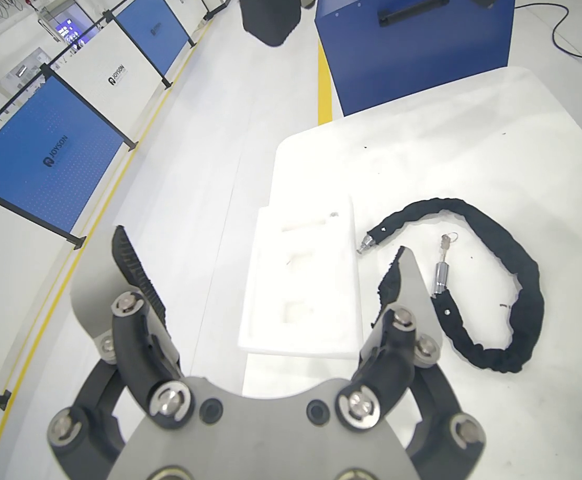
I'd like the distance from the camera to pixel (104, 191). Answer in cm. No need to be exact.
270
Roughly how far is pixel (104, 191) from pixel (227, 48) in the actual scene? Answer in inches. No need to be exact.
106
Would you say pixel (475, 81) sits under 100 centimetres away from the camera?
Yes.
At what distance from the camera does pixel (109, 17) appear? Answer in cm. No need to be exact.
288
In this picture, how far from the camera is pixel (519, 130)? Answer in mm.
460
